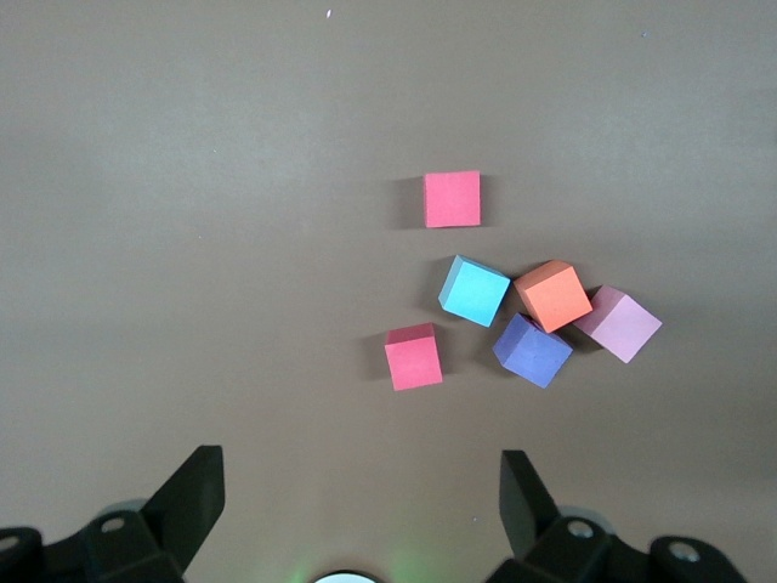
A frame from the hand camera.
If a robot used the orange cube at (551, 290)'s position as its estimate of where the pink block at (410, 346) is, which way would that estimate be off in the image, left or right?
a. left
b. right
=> b. right
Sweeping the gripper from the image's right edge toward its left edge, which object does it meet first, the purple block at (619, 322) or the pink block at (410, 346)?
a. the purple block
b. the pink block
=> a. the purple block
